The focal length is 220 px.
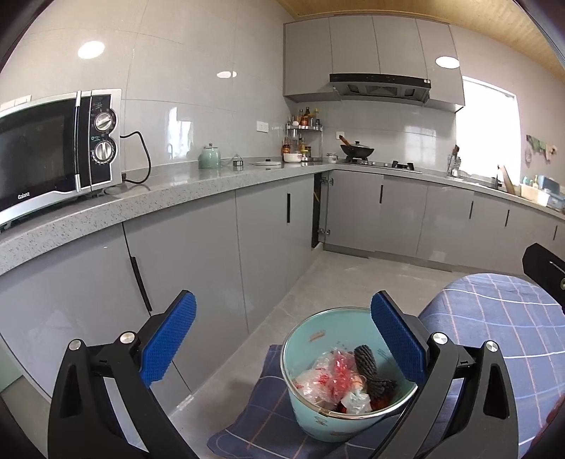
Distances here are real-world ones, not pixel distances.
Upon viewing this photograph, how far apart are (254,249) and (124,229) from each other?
542 millimetres

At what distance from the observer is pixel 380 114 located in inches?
71.99

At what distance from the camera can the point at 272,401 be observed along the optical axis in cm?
37.2

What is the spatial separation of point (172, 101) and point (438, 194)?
1.907m

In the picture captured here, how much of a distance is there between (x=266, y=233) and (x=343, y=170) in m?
1.062

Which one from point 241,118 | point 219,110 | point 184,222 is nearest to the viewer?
point 184,222

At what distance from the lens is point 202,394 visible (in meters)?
0.629

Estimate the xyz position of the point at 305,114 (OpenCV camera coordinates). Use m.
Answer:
(0.243, -1.245, 2.065)

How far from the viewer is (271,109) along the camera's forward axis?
175.7 cm

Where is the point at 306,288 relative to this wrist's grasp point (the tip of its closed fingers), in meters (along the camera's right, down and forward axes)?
(0.155, 0.338, 1.280)

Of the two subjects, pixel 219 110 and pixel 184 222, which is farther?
pixel 219 110

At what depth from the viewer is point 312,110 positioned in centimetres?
208.0

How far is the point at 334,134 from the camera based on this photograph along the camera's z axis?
2104 mm

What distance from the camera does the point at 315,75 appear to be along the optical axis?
5.494 feet

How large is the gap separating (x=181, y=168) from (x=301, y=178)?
26.46 inches

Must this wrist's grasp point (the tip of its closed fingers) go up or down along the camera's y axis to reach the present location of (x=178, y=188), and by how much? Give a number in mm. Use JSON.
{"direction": "up", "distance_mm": 135}

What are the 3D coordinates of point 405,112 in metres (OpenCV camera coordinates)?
(1.239, -1.213, 1.702)

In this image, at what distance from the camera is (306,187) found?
1.258m

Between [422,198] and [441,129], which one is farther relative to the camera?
[441,129]

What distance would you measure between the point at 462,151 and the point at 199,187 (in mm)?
2394

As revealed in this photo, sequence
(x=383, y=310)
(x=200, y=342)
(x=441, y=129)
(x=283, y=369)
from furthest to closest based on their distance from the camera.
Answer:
(x=441, y=129), (x=200, y=342), (x=283, y=369), (x=383, y=310)

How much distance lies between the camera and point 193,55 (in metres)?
0.889

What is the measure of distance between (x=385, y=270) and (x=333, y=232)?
56.3cm

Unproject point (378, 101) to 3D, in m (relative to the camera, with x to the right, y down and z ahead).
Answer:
(0.977, -1.335, 1.789)

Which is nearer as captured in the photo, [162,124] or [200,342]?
[200,342]

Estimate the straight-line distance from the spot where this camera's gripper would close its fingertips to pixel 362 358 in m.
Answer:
0.312

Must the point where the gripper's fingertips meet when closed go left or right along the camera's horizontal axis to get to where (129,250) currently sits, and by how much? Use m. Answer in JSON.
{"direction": "left", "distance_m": 0.328}
